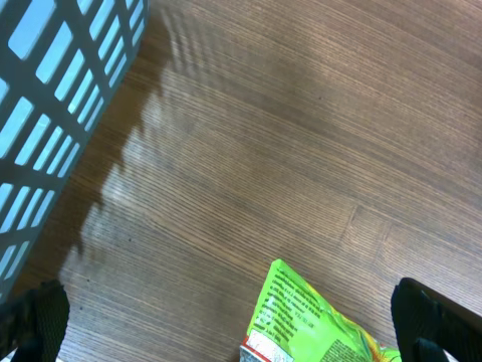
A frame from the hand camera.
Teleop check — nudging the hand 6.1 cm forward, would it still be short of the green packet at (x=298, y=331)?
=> yes
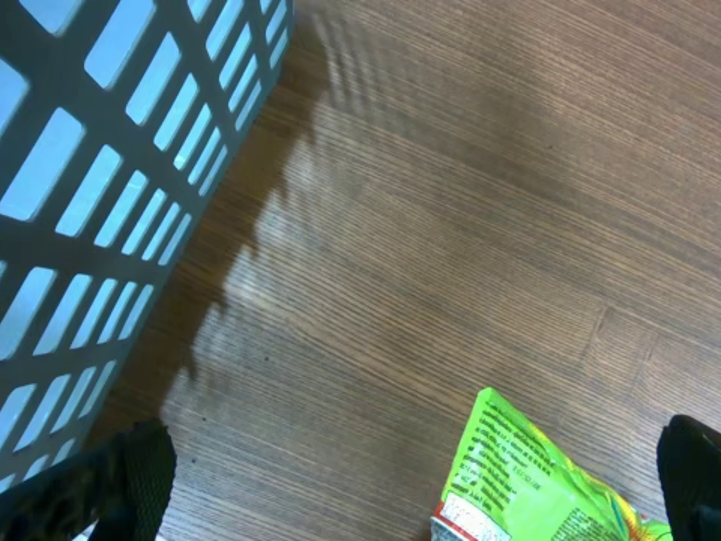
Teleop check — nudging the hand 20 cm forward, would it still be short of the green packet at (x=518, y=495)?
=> no
